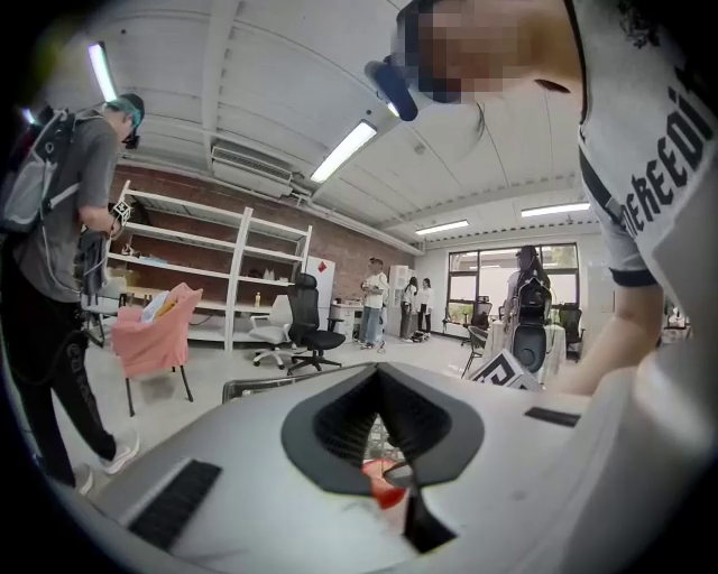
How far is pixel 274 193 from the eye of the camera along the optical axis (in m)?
2.32

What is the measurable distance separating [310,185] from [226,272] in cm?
192.1

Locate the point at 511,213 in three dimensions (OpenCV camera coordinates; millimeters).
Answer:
(2756, -1300, 2567)

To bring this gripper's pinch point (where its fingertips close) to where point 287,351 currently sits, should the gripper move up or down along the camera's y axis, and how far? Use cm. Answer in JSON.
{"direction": "down", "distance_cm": 85.0}

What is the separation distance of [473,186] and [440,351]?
9.410ft

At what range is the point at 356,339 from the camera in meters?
3.08

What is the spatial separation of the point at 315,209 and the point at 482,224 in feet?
11.51

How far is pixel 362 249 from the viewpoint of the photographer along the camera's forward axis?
3.84m

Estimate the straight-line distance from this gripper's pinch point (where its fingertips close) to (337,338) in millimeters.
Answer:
1785

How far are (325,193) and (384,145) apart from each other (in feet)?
5.15

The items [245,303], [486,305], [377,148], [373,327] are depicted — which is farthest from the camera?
[486,305]

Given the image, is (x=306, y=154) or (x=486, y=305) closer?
(x=306, y=154)

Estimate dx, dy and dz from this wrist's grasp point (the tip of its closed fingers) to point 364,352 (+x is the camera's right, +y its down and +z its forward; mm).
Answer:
(-81, 1077, 2400)

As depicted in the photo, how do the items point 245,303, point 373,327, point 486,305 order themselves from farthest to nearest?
1. point 486,305
2. point 373,327
3. point 245,303

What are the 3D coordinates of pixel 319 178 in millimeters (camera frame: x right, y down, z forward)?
(-638, -1310, 1931)

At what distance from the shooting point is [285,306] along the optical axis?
6.521 feet

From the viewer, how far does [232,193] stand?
2058mm

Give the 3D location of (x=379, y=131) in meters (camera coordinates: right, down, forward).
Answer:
(0.112, -1.541, 1.405)

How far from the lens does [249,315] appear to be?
7.249ft

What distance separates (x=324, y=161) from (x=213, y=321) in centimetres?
258.9

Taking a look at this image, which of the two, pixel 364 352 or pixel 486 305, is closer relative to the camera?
pixel 364 352

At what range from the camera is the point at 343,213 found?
369.4cm

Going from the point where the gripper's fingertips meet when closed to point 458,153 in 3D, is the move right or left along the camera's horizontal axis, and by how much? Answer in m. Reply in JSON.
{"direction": "right", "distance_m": 1.088}

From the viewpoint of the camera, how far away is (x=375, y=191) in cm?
276.6

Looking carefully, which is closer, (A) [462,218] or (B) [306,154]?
(B) [306,154]

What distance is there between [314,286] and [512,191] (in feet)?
10.44

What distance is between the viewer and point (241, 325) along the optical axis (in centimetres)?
211.7
